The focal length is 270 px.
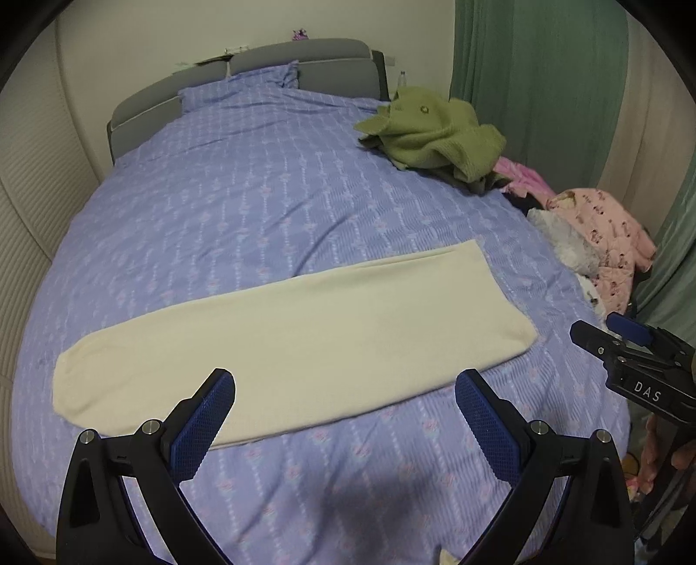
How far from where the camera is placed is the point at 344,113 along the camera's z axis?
1030 millimetres

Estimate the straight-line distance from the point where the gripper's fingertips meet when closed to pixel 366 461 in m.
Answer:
0.252

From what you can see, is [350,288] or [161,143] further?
[161,143]

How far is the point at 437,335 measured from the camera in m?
0.393

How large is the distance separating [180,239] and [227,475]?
0.505 metres

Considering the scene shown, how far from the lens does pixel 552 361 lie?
1.164ft

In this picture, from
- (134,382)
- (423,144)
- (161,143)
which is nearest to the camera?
(134,382)

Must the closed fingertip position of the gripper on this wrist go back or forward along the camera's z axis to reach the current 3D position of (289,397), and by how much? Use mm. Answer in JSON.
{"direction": "forward", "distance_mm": 212}

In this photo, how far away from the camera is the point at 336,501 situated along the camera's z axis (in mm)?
269

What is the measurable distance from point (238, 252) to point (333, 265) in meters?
0.197

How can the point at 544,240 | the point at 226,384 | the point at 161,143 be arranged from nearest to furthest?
the point at 226,384
the point at 544,240
the point at 161,143

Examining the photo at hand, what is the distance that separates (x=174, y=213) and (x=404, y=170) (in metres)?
0.646

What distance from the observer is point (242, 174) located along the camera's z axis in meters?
0.680

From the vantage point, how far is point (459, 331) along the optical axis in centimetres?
39.5

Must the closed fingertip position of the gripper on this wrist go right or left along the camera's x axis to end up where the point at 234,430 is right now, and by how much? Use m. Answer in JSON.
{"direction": "left", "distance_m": 0.150}

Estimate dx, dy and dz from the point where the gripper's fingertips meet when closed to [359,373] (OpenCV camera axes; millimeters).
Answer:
(22, 76, 232)

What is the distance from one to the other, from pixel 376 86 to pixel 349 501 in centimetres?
183.9

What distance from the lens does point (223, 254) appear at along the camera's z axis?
0.503m

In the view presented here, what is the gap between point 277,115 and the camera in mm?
978

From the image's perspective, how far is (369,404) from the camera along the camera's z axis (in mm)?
337

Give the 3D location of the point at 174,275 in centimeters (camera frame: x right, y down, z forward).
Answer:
(-35.0, -4.0, 47.3)

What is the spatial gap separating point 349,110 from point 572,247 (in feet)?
3.585

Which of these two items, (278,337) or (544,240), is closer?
(278,337)

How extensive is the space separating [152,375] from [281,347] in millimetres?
235

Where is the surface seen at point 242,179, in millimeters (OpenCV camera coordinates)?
(-284, -323, 662)

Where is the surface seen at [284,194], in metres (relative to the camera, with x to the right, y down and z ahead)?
(-0.144, -0.242, 0.608)
